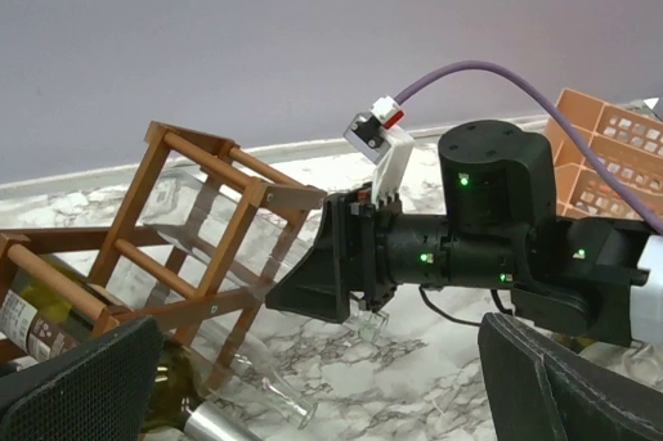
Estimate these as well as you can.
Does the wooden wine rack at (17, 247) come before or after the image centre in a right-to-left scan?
after
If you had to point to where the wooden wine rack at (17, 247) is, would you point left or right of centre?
left
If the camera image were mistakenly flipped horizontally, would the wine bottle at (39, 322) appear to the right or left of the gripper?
right
